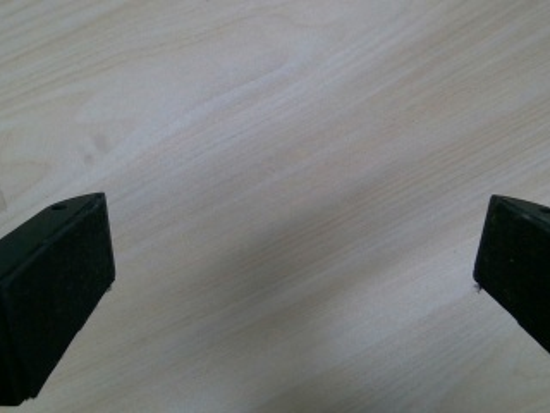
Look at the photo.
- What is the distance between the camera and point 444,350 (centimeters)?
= 15.3
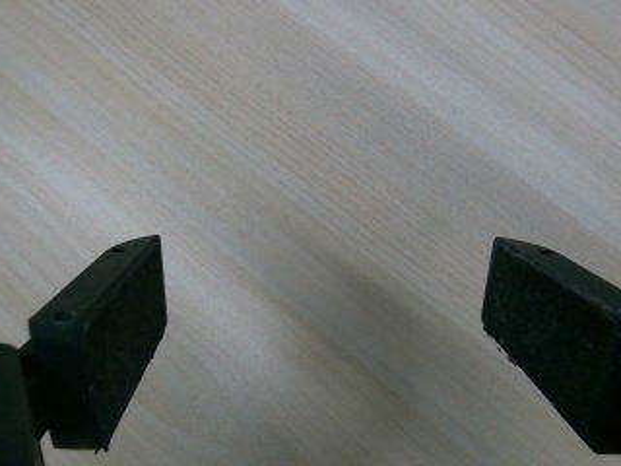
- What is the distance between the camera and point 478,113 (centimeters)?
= 14.7
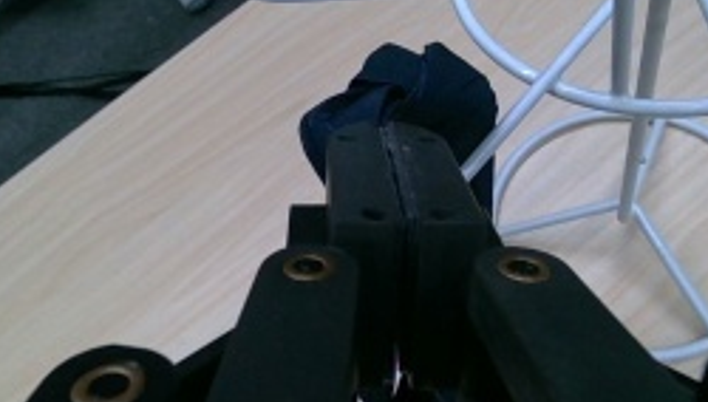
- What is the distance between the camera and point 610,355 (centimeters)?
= 6.3
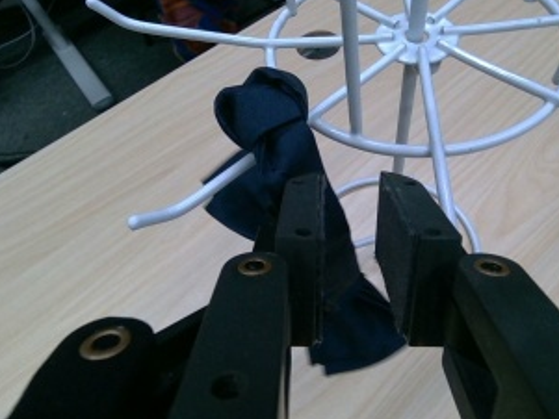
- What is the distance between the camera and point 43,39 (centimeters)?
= 155.0
